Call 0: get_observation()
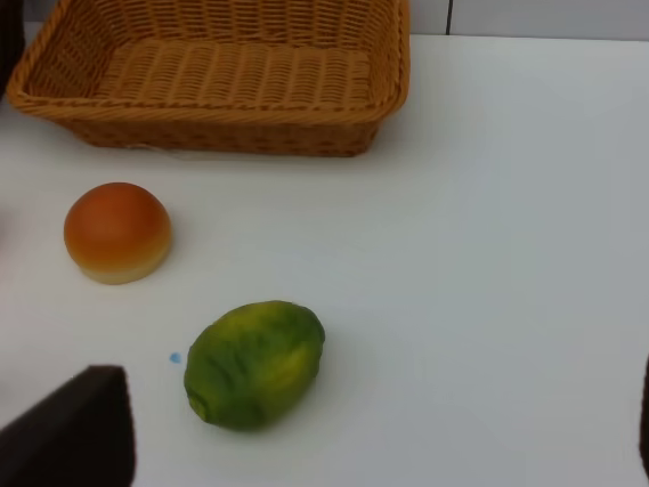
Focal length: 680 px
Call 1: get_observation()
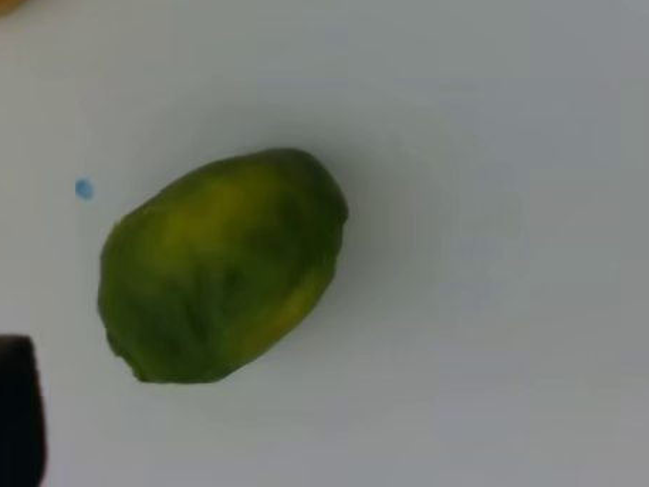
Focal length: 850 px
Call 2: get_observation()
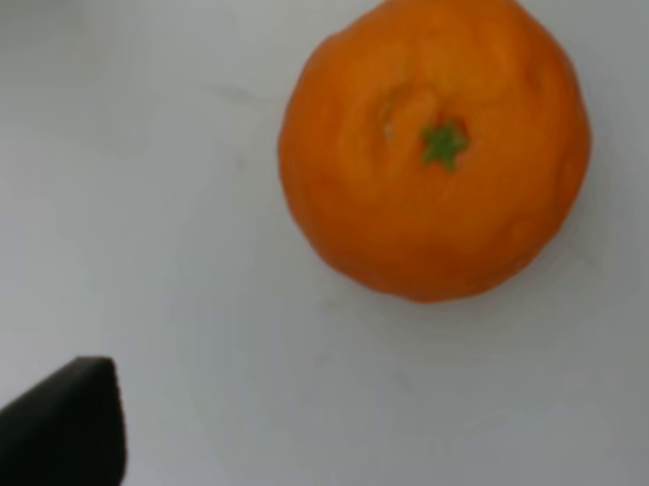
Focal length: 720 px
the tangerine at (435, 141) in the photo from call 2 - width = 7.2 cm
